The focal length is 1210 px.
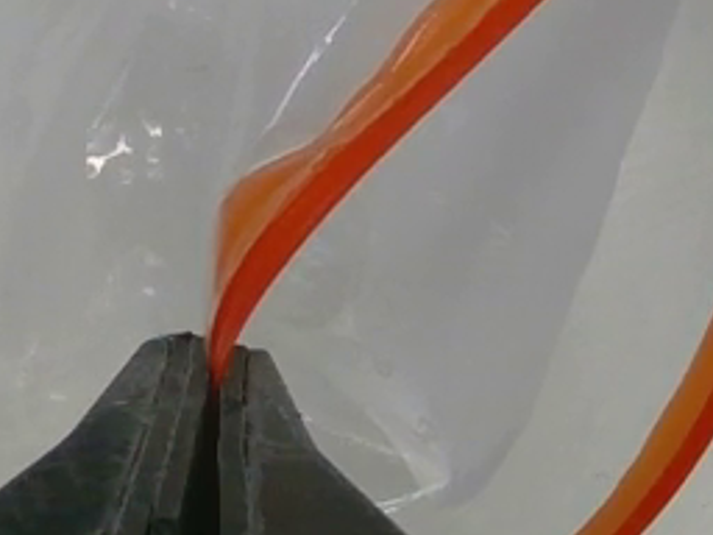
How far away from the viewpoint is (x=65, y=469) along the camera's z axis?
101mm

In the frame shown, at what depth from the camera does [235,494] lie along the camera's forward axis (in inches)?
3.84

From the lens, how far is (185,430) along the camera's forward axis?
0.378ft

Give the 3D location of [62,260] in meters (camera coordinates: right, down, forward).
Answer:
(-0.082, -0.002, 0.329)

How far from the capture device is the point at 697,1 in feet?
1.37

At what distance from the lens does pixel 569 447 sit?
364 millimetres

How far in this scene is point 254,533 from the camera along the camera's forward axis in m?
0.09

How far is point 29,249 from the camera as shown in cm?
32.8

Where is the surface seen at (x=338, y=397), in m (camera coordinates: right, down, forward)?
(-0.006, 0.036, 0.343)

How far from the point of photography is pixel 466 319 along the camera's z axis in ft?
1.19

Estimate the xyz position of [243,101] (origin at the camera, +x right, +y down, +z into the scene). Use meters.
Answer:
(-0.034, -0.049, 0.351)

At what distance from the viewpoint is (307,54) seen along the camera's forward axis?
360 mm
